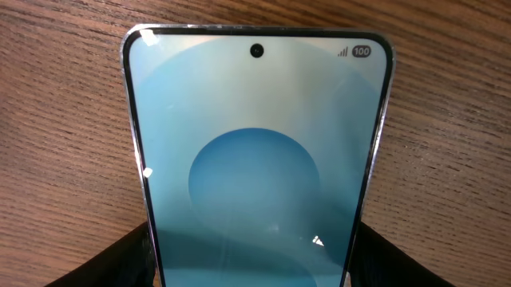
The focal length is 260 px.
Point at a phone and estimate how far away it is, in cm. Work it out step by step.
Pixel: (258, 99)
Edge pixels: (136, 154), (374, 158)
Apparent size = √((374 − 136)² + (158 − 154)²) = 238 px
Real size ≈ 6.7 cm
Distance from the camera = focal length × real size / apparent size = 260 × 6.7 / 238 = 7.3 cm
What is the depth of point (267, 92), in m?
0.066
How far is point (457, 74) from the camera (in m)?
0.075
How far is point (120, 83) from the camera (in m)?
0.077
